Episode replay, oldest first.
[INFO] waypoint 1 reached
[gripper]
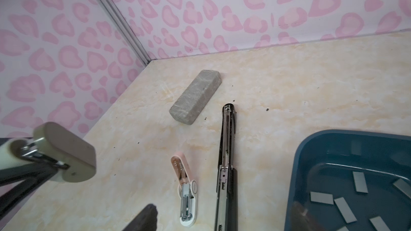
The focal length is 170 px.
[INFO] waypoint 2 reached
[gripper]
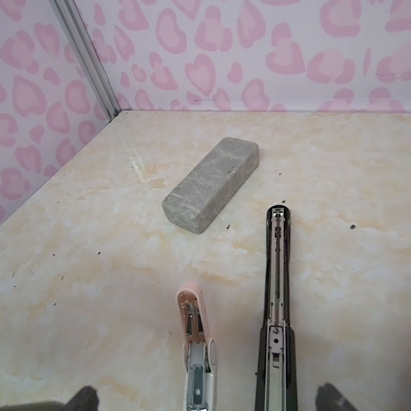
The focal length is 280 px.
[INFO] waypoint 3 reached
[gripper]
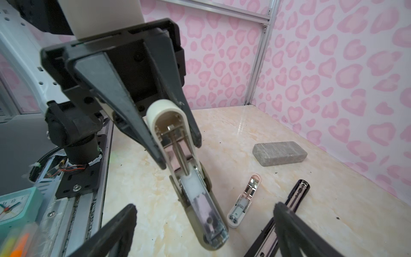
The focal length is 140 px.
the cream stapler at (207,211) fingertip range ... 9 mm
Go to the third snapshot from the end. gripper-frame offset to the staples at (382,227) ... Right 189 mm / down 110 mm / forward 58 mm
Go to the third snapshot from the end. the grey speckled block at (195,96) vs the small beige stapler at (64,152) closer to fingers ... The small beige stapler
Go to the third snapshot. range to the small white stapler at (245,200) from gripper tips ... 252 mm
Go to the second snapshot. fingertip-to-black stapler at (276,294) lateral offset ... Right 72 mm
